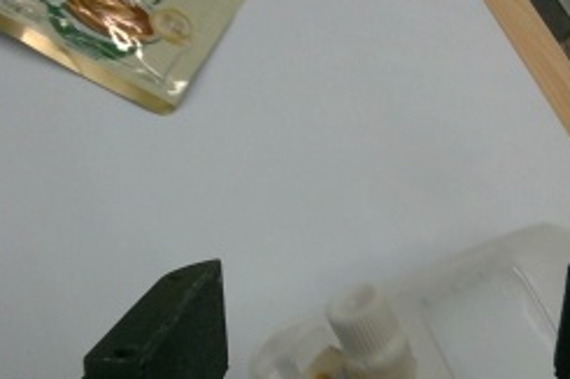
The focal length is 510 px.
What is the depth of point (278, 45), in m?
0.374
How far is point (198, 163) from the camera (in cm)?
31.8
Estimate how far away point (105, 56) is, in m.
0.314
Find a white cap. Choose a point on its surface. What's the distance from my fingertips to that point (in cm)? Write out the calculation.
Where the fingertips would meet: pixel (388, 289), depth ≈ 11.2 cm
White cap: pixel (361, 315), depth ≈ 13.2 cm
Forward = object depth − fingertip depth = 13.2 − 11.2 = 2.0 cm
Right of the fingertips ≈ -0.5 cm
Down from the fingertips ≈ 0.8 cm
Total distance = √(forward² + right² + down²) = √(2.0² + (-0.5)² + 0.8²) = 2.2 cm
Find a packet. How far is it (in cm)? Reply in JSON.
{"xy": [131, 33], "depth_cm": 32.2}
